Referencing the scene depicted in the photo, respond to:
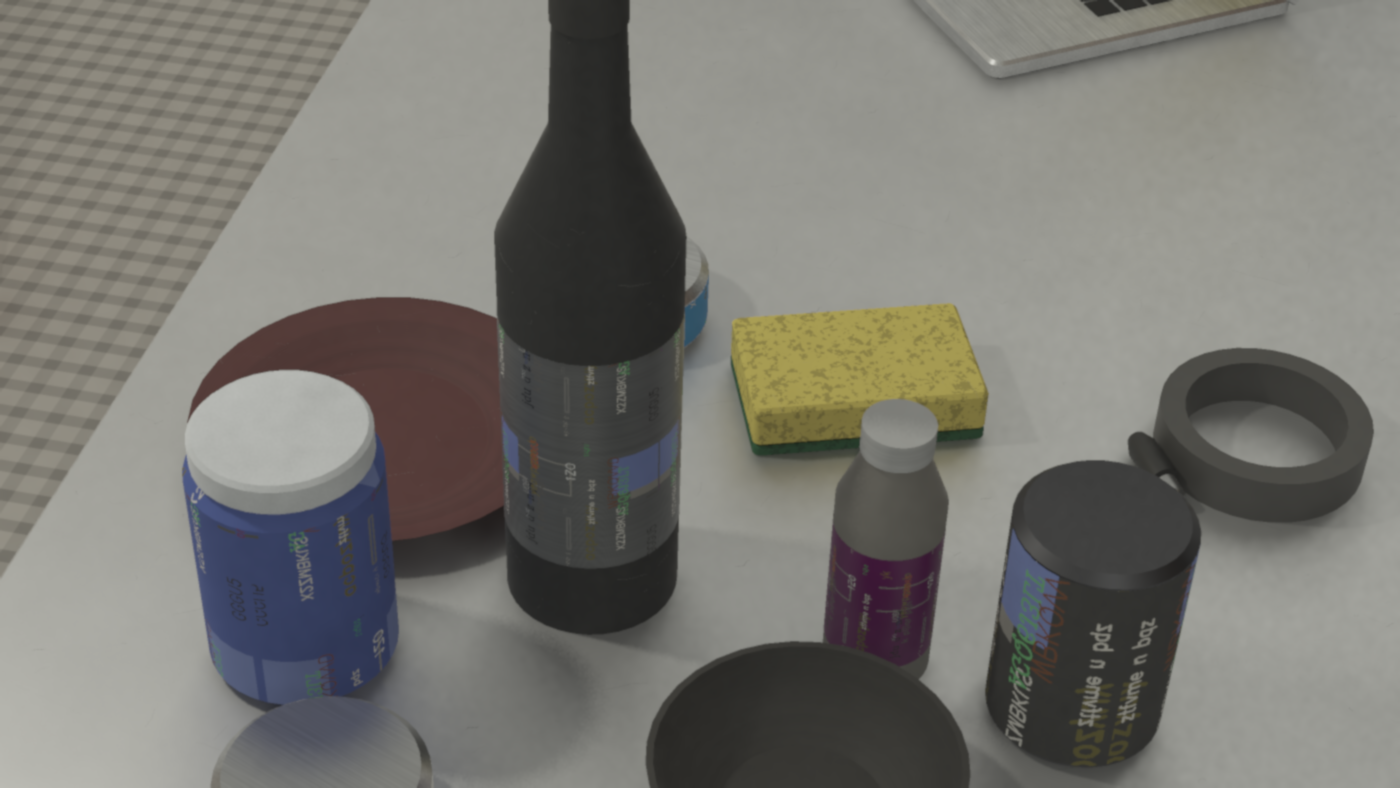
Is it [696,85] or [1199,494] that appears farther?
[696,85]

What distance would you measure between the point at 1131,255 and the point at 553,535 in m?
0.410

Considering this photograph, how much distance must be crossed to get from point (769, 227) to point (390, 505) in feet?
0.953

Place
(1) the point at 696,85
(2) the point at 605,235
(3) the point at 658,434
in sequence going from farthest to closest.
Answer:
(1) the point at 696,85, (3) the point at 658,434, (2) the point at 605,235

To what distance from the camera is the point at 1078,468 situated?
0.926m

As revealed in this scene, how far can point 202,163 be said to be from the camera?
2.742m

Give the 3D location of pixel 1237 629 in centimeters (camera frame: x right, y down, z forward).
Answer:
(23.6, 10.3, 101.3)

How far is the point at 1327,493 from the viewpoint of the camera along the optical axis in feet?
3.483

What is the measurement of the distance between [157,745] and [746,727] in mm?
241

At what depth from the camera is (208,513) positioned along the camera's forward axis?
90.1cm

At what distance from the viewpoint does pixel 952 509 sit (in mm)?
1068

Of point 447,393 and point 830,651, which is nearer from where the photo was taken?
point 830,651

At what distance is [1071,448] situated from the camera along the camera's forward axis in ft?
3.620

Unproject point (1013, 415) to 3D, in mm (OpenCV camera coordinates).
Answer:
(152, 10, 1121)

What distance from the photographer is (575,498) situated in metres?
0.950

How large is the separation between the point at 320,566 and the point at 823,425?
0.276 metres

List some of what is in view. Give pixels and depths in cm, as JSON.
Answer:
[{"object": "plug", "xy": [1152, 459], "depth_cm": 107.8}]

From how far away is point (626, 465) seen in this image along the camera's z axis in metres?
0.942
